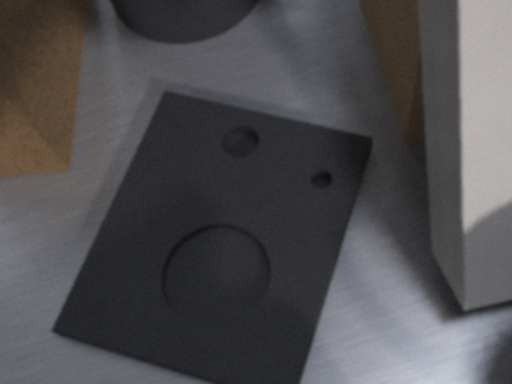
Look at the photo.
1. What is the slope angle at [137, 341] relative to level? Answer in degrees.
0
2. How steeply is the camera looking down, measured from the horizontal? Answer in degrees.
62
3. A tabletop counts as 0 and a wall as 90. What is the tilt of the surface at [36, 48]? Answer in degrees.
90
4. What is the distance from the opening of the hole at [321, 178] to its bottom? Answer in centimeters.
0.8
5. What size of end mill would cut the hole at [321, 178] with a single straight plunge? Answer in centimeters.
0.9
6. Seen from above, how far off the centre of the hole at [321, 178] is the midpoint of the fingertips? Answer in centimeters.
12.0
